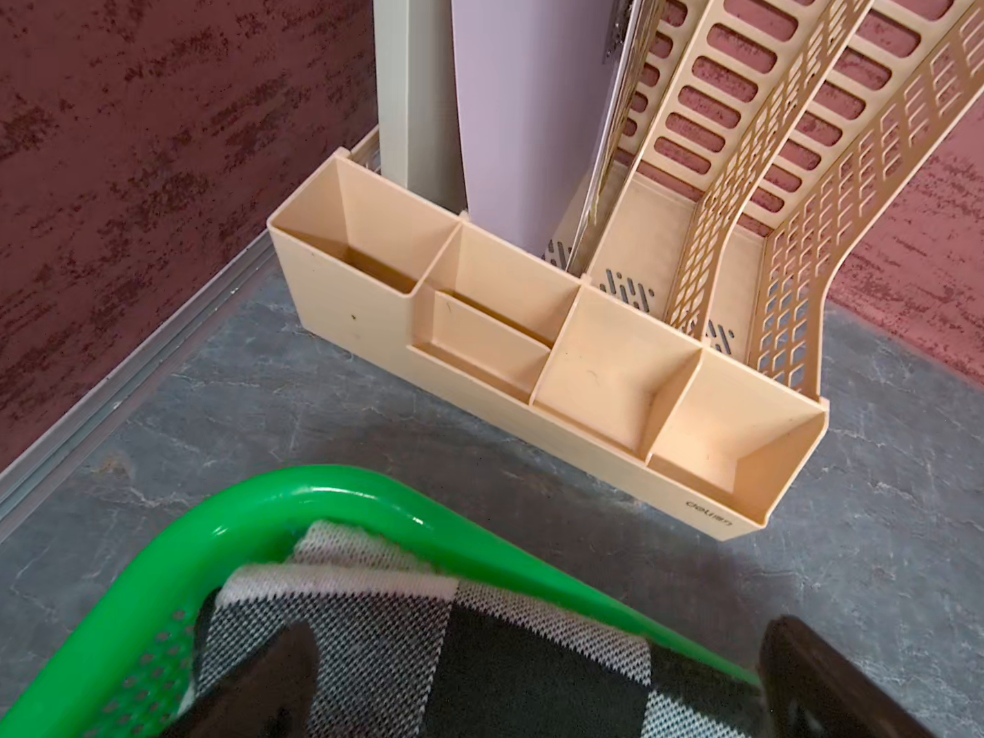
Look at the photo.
Q: Can you tell me how I should move the hand, sideways, vertically and forward or back, to get to the basket at column 105, row 694? Give it in centimeters. Leave out the unit. Positive means right and down and forward.
A: (-14.0, 6.4, 2.8)
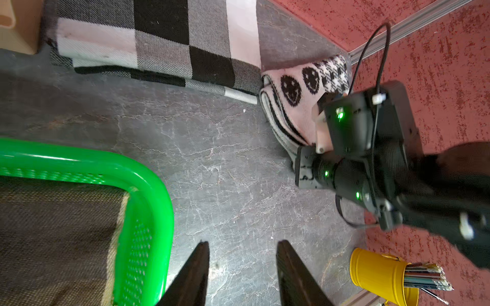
Q: Can you tell me how I should move the hand, sideways, vertically and forward or back, to get to the shallow bright green basket at column 67, row 162? Give it in centimeters. Leave out the unit. Count right and down and forward as positive.
A: (-14.1, -1.9, 5.6)
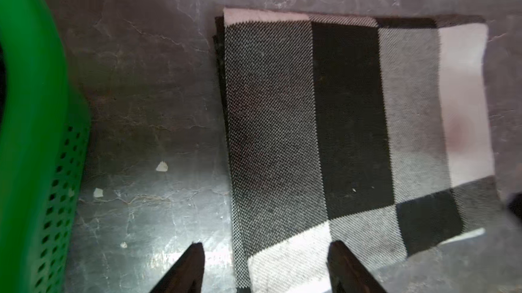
Q: Can you tell me how I should move the hand, sideways, vertically and forward or back, to get to the shallow bright green basket at column 35, row 168? Give it in centimeters. Leave out the unit. Count right and down and forward as positive.
A: (-8.0, -4.8, -0.5)
